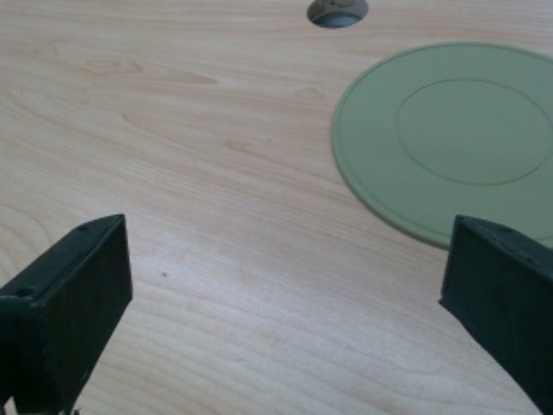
Q: Which one is farther, camera-wise: the disc @ (x=484, y=137) or the point at (x=2, y=312)? Return JSON.
A: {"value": "disc @ (x=484, y=137)"}
Q: Tell me whether the point at (x=292, y=108) is closer to the camera than the point at (x=228, y=215). Return JSON.
A: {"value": false}
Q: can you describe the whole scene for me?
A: the camera looks down at a pale wood-grain tabletop, with a dark gripper finger on each side of the view. a flat green disc with a circle marked inside it lies on the right, partly cut off by the edge of the photo. near the top there's a round hole or fitting in the surface, and the rest of the table is mostly bare.
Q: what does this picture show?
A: a light wood-grain surface with a flat round green mat on it, seen between two dark gripper fingers.
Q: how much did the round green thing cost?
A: i can't tell its price from a photo.
Q: Who is nearer to the camera, the point at (x=384, y=178) or the point at (x=266, y=346)? Return JSON.
A: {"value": "point at (x=266, y=346)"}
